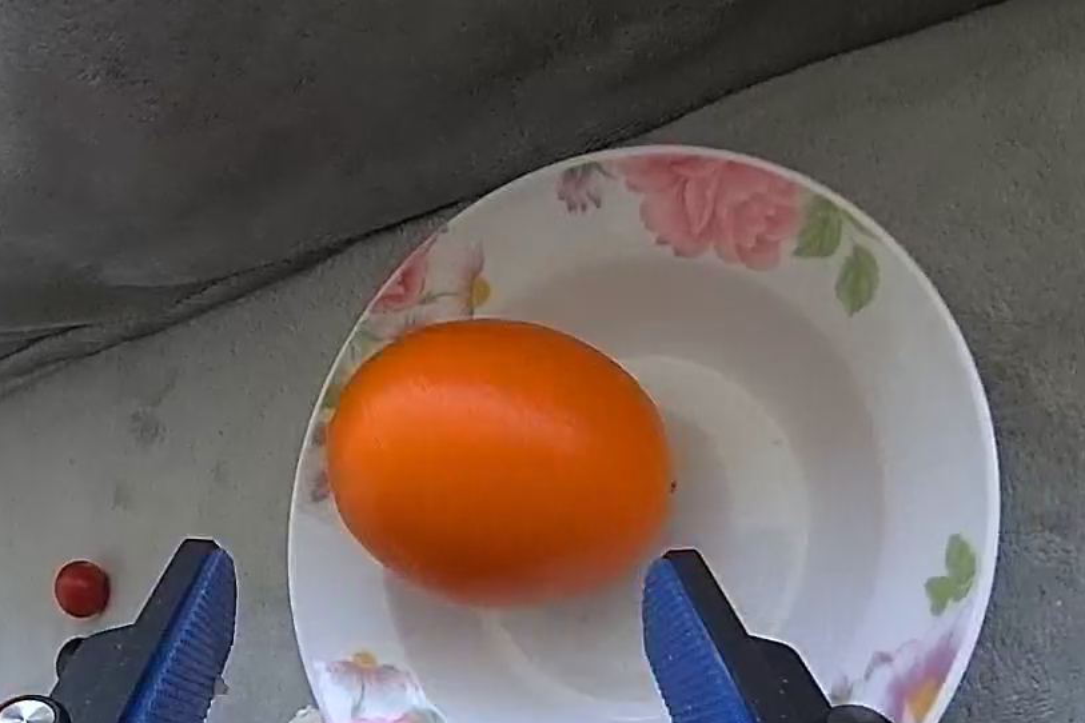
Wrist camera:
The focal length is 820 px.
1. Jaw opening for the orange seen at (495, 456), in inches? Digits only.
3.0
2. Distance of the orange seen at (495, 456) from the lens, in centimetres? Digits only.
16.8
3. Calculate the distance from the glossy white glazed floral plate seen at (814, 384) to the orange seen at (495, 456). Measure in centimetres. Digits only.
7.5
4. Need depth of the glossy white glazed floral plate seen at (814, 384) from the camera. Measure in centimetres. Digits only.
17.2
